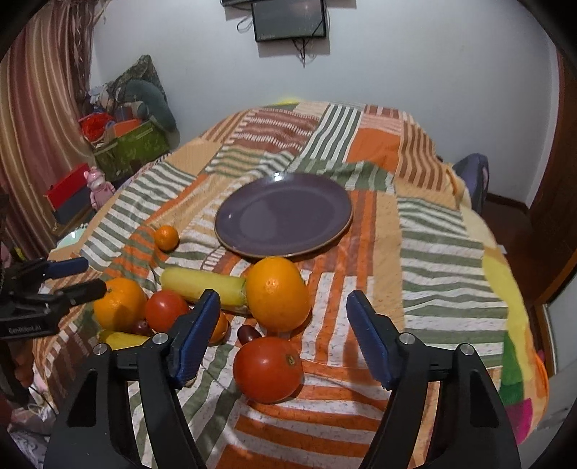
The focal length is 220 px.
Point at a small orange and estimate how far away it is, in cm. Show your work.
Position in the image: (277, 292)
Edge pixels: (259, 260), (293, 329)
Size in the image = √((293 - 259)² + (329 - 260)²) = 77 px
Physical size ≈ 6.2 cm
Depth = focal length · physical size / size in the image = 220 · 6.2 / 77 = 17.7 cm
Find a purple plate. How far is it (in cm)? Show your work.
Position in the image: (283, 214)
Edge pixels: (215, 216), (352, 212)
Size in the image = √((352 - 215)² + (216 - 212)²) = 137 px
Physical size ≈ 19.3 cm
Depth = focal length · physical size / size in the image = 220 · 19.3 / 137 = 31.0 cm
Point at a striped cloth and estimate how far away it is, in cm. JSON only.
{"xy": [427, 262], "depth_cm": 22.4}
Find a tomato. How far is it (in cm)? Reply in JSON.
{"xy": [165, 305], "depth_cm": 17.5}
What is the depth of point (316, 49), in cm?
90.1
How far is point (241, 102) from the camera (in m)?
1.229
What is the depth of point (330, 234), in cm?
25.7
